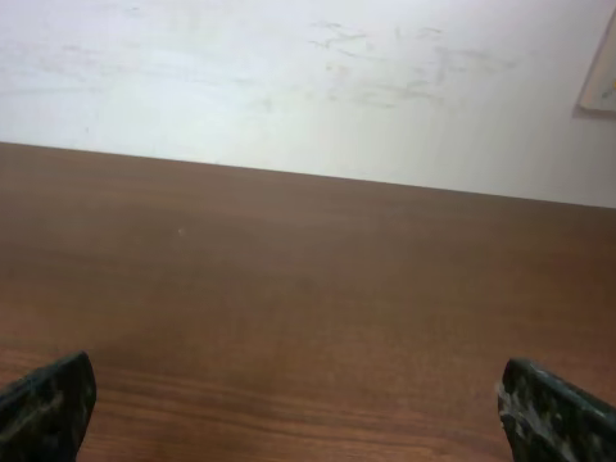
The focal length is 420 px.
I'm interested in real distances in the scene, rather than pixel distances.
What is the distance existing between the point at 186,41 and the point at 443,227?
0.410 metres

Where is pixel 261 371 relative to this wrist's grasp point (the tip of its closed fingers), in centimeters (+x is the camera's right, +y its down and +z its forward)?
(-3.3, 6.9, 21.1)

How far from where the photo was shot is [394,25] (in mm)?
520

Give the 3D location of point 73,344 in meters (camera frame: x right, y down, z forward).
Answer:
(-0.175, 0.085, 0.307)

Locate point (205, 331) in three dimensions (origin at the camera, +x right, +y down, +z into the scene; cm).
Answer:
(-8.2, 8.1, 33.3)

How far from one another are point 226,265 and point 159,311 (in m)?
0.085

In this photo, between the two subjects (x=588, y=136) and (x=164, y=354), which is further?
(x=588, y=136)

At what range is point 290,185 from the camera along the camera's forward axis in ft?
1.935

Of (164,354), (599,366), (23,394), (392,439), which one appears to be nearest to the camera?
(23,394)

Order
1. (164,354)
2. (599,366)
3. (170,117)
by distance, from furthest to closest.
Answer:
1. (170,117)
2. (599,366)
3. (164,354)

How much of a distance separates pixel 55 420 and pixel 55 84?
2.077ft

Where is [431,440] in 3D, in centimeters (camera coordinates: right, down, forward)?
(8.0, 13.6, 27.1)

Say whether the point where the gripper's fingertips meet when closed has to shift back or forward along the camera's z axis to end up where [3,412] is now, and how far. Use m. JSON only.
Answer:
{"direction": "back", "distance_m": 0.029}

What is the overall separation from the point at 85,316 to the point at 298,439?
19.9cm

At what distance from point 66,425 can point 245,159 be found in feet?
1.832

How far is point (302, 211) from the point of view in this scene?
20.65 inches

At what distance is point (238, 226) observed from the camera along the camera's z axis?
0.478 m

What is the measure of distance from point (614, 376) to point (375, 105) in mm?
403

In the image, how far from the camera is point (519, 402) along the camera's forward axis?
0.089m

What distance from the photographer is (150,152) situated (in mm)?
621

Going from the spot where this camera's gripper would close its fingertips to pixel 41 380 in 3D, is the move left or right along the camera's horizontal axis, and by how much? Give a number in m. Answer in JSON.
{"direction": "left", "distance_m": 0.048}

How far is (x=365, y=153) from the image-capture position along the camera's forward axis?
1.990ft

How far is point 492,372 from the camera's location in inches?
12.85

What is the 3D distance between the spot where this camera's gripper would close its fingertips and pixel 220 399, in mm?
211

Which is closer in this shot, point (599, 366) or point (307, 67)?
point (599, 366)

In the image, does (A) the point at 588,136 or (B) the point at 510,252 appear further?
(A) the point at 588,136

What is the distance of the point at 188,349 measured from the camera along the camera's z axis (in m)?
0.315
